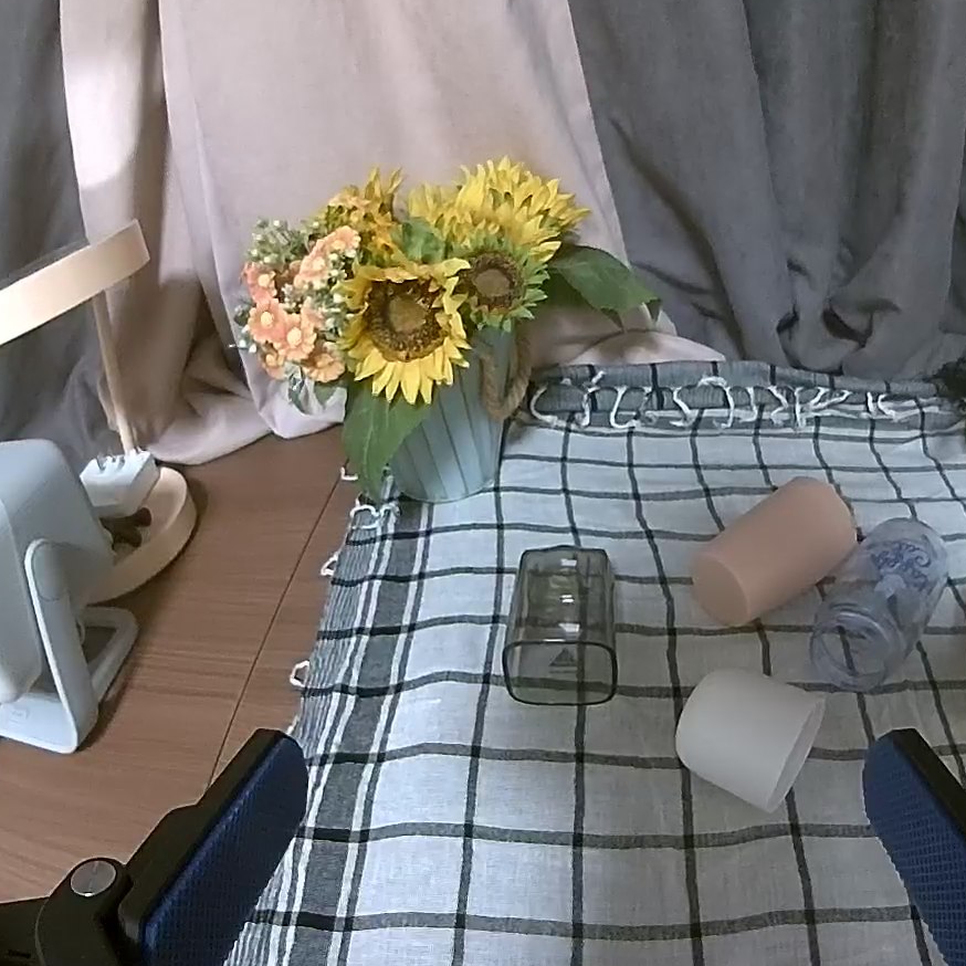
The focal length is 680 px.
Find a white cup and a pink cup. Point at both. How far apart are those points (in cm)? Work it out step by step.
White cup: at (747, 737), depth ≈ 32.4 cm
Pink cup: at (772, 549), depth ≈ 44.1 cm
Difference in the image plane ≈ 10.2 cm
Depth difference = 44.1 − 32.4 = 11.7 cm
Distance = √(difference in the image plane² + depth difference²) = √(10.2² + 11.7²) = 15.5 cm
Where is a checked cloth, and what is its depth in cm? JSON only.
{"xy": [569, 898], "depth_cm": 31.4}
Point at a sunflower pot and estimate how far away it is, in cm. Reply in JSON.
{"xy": [437, 444], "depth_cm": 53.7}
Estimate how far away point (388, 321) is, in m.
0.41
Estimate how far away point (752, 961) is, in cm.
28.1
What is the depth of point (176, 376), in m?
0.65
